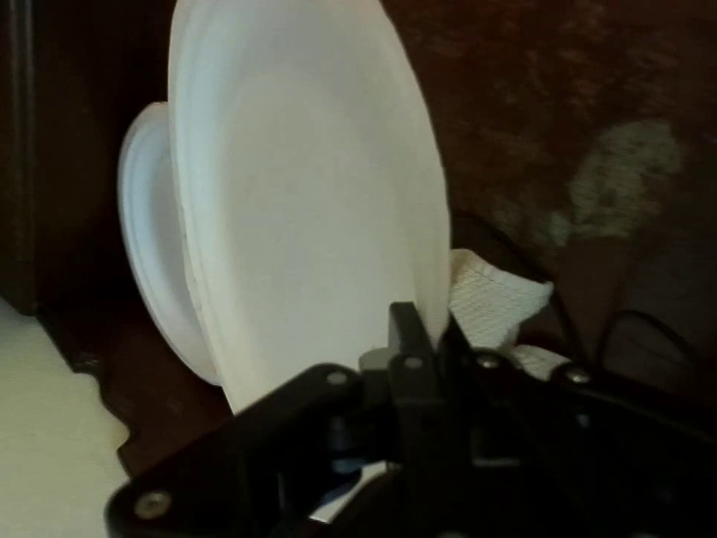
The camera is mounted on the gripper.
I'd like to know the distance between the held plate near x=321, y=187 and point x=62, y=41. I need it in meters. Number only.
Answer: 0.35
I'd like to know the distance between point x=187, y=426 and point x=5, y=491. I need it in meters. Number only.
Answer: 0.15
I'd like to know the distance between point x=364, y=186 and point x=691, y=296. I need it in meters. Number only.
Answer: 0.24
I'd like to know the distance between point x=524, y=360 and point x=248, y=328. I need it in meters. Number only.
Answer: 0.20
